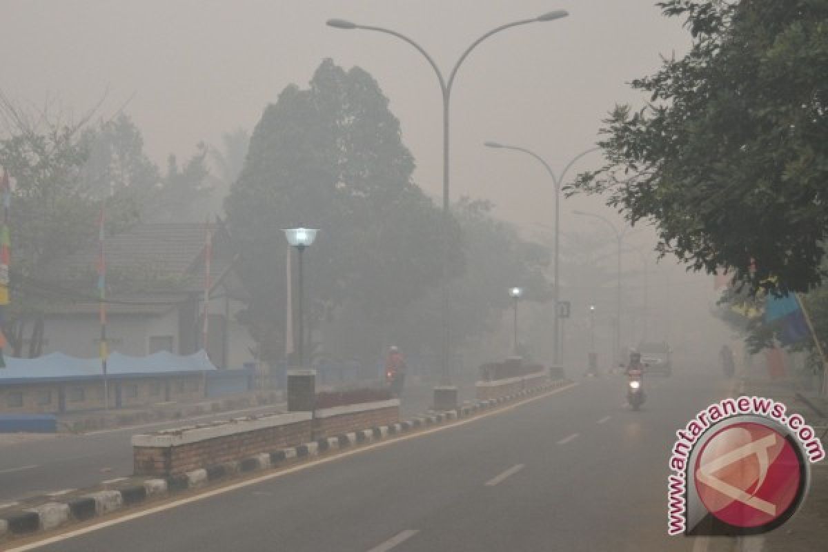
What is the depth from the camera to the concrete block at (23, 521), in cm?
1157.8
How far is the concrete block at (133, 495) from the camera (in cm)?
1371.1
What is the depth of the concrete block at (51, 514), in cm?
1203.9
